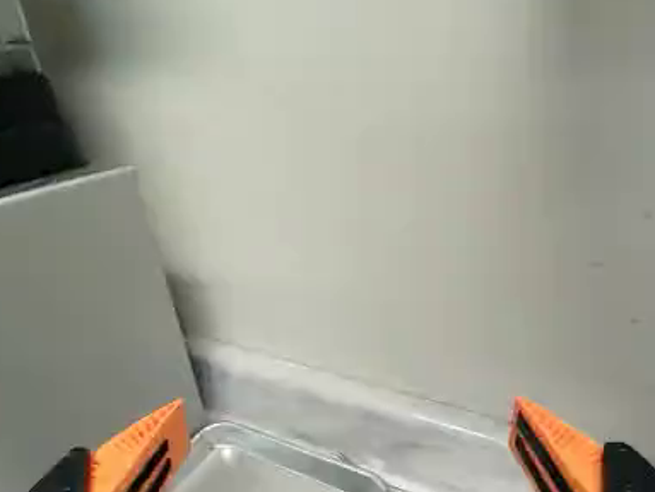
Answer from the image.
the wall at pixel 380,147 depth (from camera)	33.2 centimeters
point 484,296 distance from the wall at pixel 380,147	14.6 centimeters
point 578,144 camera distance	26.9 centimeters
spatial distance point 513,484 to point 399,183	29.4 centimeters
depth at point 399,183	33.4 centimeters
